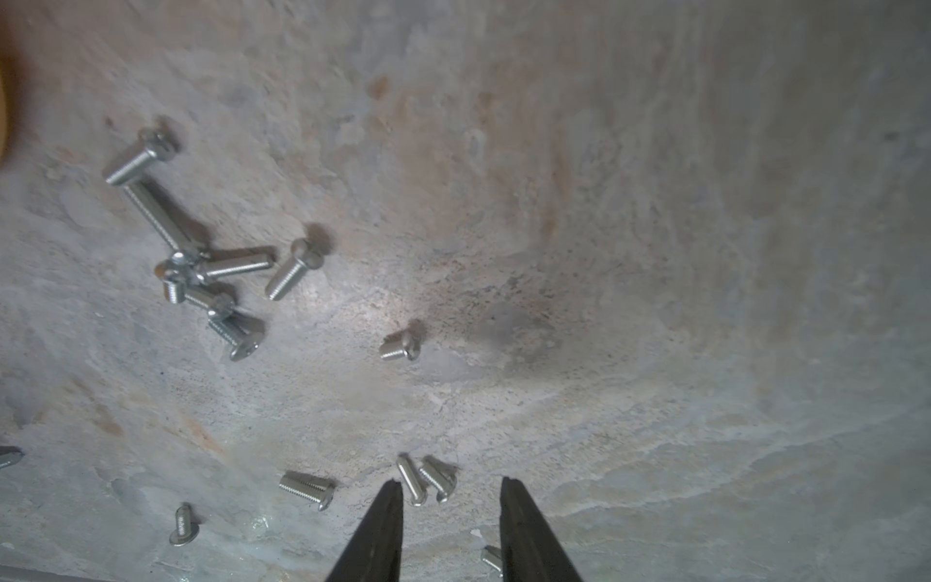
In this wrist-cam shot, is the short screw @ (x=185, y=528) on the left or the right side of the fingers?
left

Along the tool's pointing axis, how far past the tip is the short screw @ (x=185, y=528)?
4 centimetres

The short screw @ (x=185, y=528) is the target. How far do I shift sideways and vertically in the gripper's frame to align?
left: 14 centimetres, down: 8 centimetres

